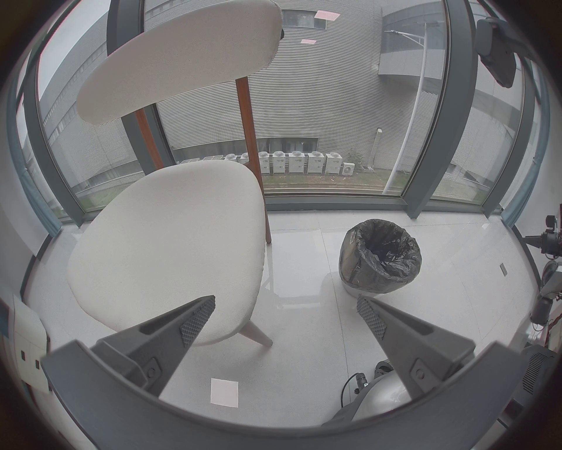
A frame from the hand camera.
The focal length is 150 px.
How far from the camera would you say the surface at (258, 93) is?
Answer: 0.502 m
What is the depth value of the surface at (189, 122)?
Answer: 0.560 m
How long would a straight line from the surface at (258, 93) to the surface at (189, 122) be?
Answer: 0.345 m
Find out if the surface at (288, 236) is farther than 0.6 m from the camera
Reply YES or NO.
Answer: YES
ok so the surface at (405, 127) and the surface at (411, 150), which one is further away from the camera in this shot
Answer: The surface at (411, 150)
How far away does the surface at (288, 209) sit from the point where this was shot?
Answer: 0.855 m
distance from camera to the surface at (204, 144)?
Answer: 0.655 m
